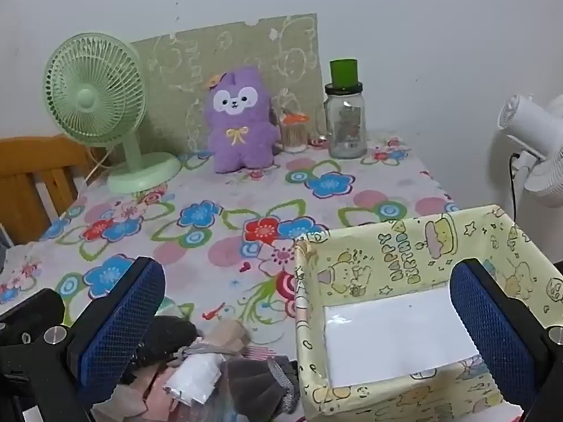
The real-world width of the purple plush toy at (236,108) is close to 12 cm.
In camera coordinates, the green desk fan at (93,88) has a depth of 50 cm.
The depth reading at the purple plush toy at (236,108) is 66 cm.
